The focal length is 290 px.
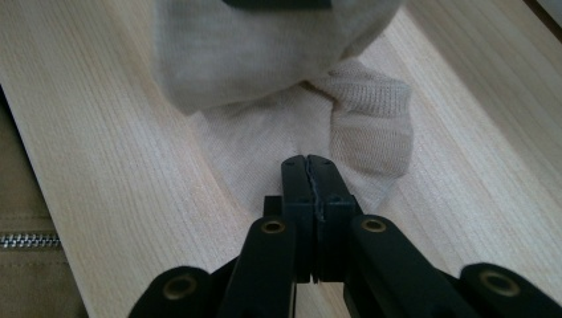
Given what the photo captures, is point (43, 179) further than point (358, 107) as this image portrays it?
Yes

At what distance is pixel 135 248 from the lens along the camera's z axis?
0.113 m

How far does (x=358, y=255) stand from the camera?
0.053 metres

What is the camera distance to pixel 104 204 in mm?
118

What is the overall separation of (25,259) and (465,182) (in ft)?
0.605

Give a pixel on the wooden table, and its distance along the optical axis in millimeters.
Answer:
[100,133], 124 millimeters

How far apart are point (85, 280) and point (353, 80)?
0.127 metres

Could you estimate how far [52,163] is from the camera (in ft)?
0.402

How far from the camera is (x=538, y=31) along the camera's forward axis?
0.123 metres

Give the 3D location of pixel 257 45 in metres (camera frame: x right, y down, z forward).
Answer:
(-0.005, -0.027, 0.068)

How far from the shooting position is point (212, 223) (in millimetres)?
114

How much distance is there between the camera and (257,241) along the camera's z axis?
5.4 centimetres

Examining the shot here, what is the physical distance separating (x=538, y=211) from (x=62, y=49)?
21.3 centimetres

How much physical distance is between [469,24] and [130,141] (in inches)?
6.12

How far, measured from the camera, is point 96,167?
0.397 ft

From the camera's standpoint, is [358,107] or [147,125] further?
[147,125]

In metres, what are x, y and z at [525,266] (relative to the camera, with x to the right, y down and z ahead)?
(0.090, 0.040, 0.105)
